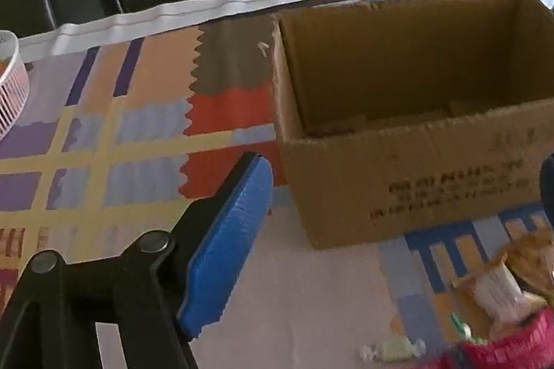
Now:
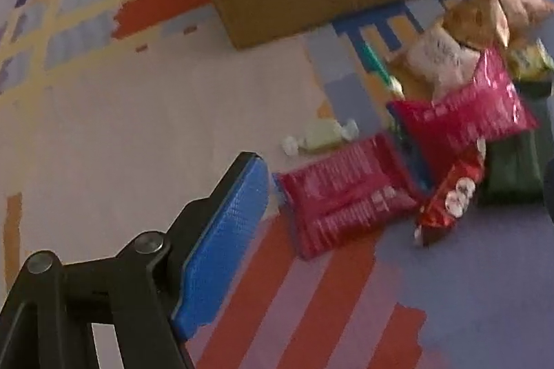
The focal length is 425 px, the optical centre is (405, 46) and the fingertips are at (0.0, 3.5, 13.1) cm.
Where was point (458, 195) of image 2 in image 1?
out of view
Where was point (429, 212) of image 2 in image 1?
out of view
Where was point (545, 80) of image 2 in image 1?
out of view
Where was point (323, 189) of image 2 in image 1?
out of view
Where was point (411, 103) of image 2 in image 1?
[477, 348]
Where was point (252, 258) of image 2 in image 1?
out of view
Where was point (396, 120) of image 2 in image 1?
[462, 354]
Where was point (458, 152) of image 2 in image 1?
out of view
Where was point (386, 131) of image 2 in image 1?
[449, 352]
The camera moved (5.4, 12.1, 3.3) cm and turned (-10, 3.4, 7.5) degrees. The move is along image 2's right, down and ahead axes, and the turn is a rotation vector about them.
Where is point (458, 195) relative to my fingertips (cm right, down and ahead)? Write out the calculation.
Match in image 1: out of view, so can't triangulate
Estimated depth ≈ 20.6 cm
Right of the camera ≈ 2.7 cm
Down from the camera ≈ 7.6 cm
Offset = (right, down, depth) - fingertips = (2.7, 7.6, 20.6) - (0.0, 3.5, 13.1) = (2.7, 4.1, 7.5) cm
Would the fingertips close on that exact spot? no
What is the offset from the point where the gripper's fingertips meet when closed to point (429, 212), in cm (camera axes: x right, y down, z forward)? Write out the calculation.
Match in image 1: out of view, so can't triangulate
Estimated depth ≈ 19.9 cm
Right of the camera ≈ 1.2 cm
Down from the camera ≈ 8.3 cm
Offset = (right, down, depth) - fingertips = (1.2, 8.3, 19.9) - (0.0, 3.5, 13.1) = (1.2, 4.8, 6.8) cm
Would the fingertips close on that exact spot? no
